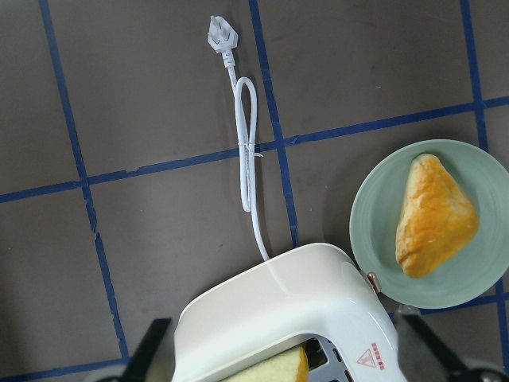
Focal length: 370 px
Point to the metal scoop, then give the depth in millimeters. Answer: I can't see the metal scoop here.
Where in the image can you see a toaster? Answer: (278, 310)
